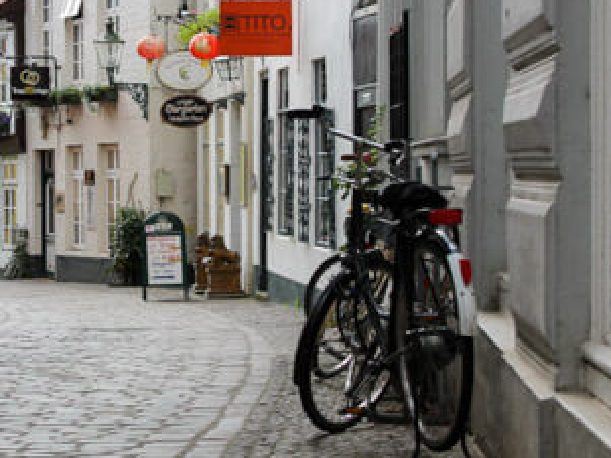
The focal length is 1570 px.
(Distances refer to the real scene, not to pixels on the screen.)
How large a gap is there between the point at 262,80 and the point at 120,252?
9.43 m

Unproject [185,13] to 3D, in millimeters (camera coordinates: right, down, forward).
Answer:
(-2251, -4088, 29579)

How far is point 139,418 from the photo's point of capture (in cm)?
817

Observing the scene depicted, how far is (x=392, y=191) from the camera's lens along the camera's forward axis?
665 cm

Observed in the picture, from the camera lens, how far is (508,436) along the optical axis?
222 inches

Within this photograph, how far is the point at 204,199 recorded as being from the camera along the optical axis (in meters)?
30.0

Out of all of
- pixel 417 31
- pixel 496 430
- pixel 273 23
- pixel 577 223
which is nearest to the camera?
pixel 577 223

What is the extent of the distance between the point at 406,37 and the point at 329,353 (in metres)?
4.10

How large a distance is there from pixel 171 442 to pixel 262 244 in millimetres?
15440

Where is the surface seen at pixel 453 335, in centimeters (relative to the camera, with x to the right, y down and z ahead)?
(56, 41, 618)

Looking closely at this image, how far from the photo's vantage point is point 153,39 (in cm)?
2765

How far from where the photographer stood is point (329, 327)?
7.44 metres

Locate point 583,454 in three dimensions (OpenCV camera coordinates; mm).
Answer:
(722, 590, 4275)

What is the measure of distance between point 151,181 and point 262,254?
8883 mm

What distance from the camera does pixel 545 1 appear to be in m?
4.66

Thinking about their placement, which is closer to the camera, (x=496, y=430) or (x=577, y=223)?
(x=577, y=223)

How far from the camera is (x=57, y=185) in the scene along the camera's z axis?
34761 mm

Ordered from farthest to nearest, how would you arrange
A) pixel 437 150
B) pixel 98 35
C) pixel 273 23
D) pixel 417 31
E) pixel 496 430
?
pixel 98 35 > pixel 273 23 > pixel 417 31 > pixel 437 150 > pixel 496 430

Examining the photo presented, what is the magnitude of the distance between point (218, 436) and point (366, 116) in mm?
8172

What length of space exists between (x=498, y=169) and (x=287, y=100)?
566 inches

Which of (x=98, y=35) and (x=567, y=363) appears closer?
(x=567, y=363)

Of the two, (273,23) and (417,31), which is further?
(273,23)

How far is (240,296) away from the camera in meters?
23.5
